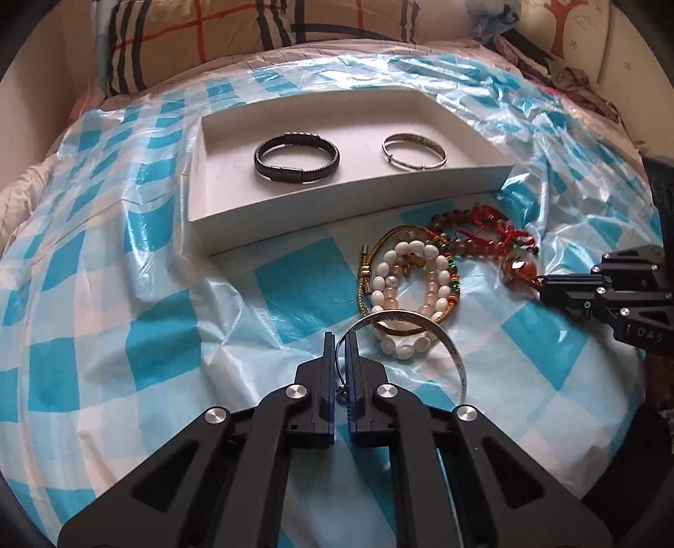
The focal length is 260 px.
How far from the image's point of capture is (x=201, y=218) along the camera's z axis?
0.138m

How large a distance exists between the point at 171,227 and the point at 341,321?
0.515 feet

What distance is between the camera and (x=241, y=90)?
0.415 meters

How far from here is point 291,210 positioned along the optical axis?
0.528 feet

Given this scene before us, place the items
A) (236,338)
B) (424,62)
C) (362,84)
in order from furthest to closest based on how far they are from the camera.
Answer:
(424,62)
(362,84)
(236,338)

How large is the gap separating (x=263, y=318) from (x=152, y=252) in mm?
111

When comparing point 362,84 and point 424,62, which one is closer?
point 362,84

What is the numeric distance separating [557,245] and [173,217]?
1.118 ft

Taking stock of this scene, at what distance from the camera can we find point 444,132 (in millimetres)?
274

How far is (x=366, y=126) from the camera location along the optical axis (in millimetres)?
268

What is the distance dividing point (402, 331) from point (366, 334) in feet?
0.064

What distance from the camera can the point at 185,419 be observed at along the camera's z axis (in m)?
0.100

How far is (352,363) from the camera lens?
9.5cm

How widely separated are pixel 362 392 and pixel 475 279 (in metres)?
0.120

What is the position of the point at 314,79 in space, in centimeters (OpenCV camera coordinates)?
(-4.2, -39.6, 41.6)

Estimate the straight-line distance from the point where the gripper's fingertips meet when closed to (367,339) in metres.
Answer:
0.018

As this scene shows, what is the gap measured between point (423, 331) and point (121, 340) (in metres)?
0.187

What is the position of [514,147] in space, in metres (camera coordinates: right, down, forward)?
(0.219, -0.155, 0.232)

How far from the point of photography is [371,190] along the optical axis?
0.559 ft

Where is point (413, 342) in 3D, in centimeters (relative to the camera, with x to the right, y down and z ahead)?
(4.1, 3.6, 13.0)

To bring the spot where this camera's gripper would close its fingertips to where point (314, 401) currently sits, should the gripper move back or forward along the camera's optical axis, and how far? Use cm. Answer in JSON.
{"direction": "back", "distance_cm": 5.3}

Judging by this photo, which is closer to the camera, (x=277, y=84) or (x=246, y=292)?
(x=246, y=292)

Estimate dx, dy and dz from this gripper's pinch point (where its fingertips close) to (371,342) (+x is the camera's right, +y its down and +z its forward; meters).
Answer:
(0.020, 0.001, 0.004)

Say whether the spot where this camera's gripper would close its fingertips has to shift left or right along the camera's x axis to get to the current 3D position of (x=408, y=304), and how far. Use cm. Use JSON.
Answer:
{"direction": "right", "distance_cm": 4.3}

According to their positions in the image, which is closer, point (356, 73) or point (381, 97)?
point (381, 97)

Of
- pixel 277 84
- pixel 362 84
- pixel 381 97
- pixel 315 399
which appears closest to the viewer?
pixel 315 399

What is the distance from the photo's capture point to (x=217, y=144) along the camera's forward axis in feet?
0.795
